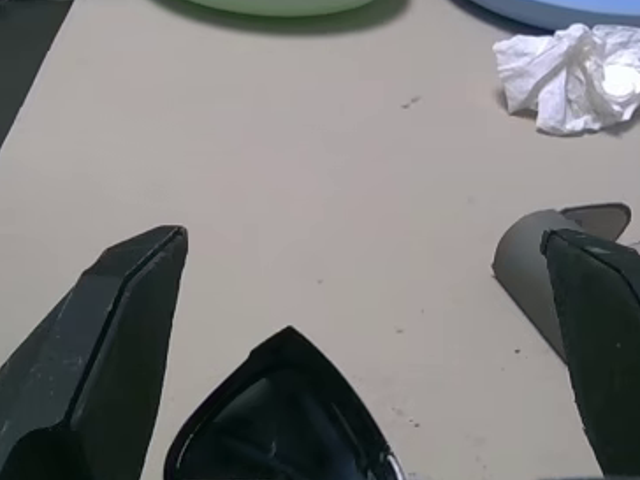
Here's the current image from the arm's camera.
In this image, the depth of pixel [470, 99] is roughly thirty-six centimetres.
The z-distance from the camera to pixel [43, 264] is twenty-three centimetres.
Of pixel [20, 16] and pixel [558, 398], the shallower in depth is pixel [558, 398].
The estimated depth of pixel [215, 303] from the camera is twenty-three centimetres.
Measured point to point, pixel [109, 143] and pixel [470, 99] are eighteen centimetres apart.
In the real scene, pixel [215, 303] and pixel [558, 398] are separated by eleven centimetres, point to point.
Pixel [88, 83] lies at a distance from pixel [43, 264] of about twelve centimetres.
The z-distance from the camera to pixel [88, 83] is thirty-two centimetres.
